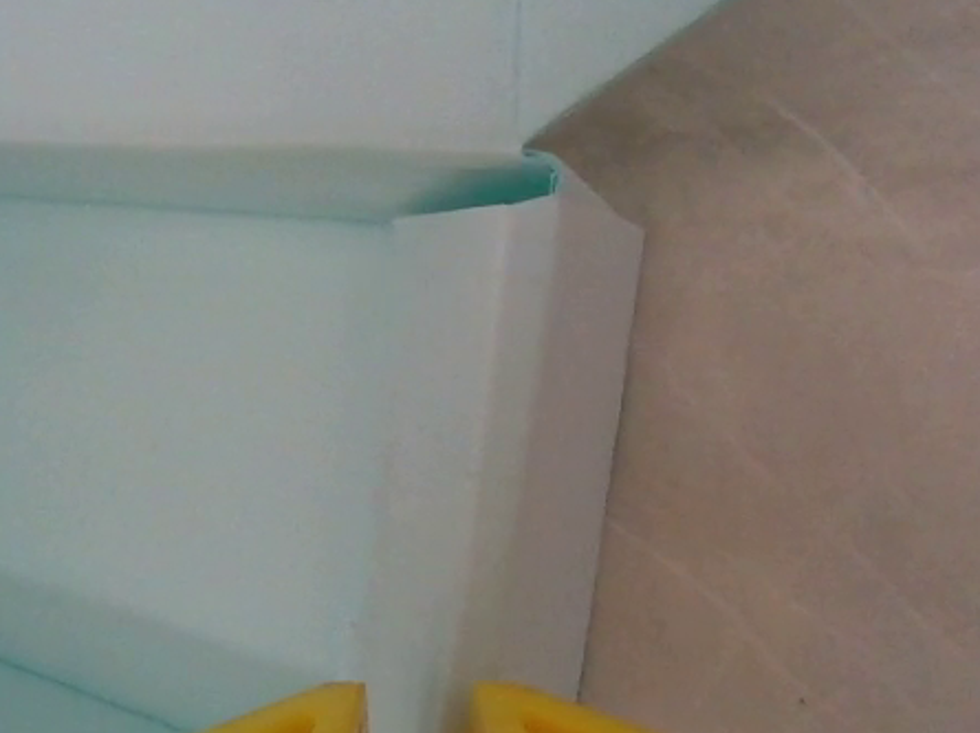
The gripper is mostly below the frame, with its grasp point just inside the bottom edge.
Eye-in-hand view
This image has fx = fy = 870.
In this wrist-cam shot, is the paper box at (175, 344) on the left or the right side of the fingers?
Left.
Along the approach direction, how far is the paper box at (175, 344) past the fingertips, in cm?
The paper box at (175, 344) is 7.8 centimetres ahead.
